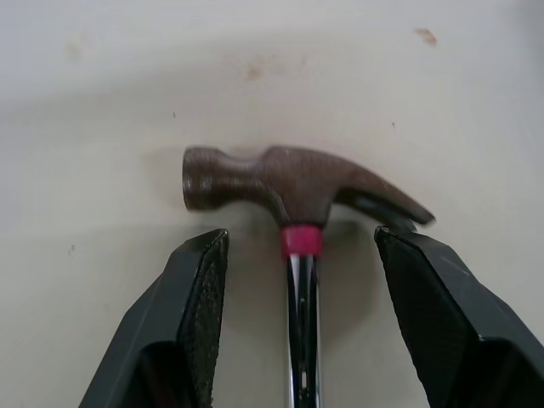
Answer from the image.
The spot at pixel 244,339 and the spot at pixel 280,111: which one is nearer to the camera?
spot at pixel 244,339
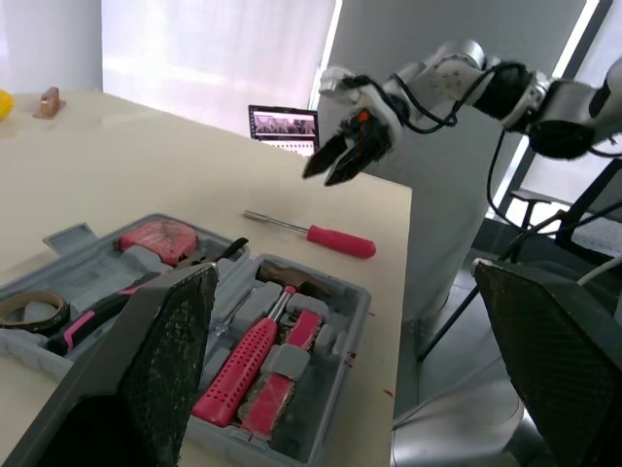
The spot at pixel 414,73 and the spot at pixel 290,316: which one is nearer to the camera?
spot at pixel 290,316
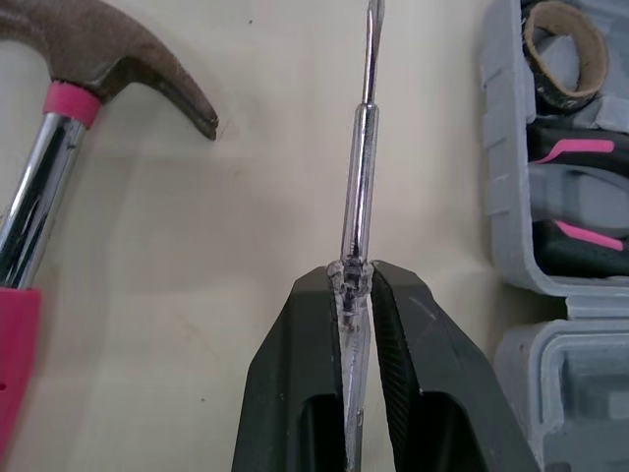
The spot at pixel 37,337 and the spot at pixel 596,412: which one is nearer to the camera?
spot at pixel 37,337
